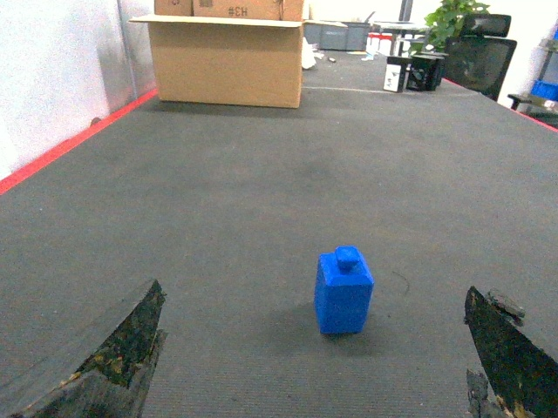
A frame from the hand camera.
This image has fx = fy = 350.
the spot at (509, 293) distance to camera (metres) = 0.416
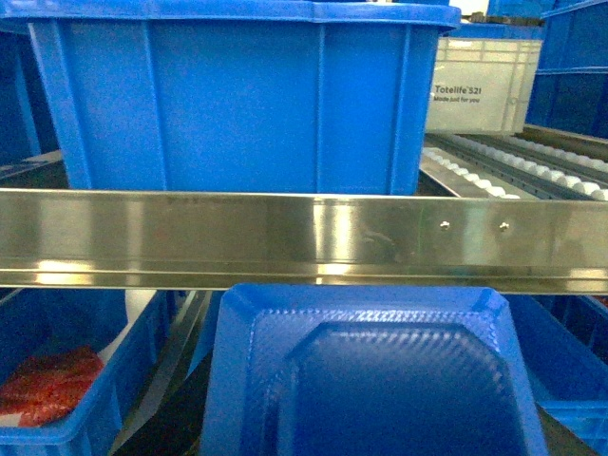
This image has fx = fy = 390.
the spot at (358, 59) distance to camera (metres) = 0.298
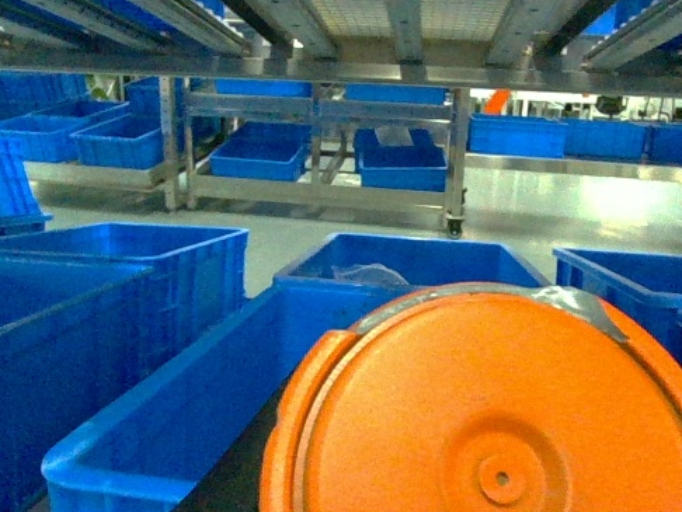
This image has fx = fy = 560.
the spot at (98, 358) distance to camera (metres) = 0.597
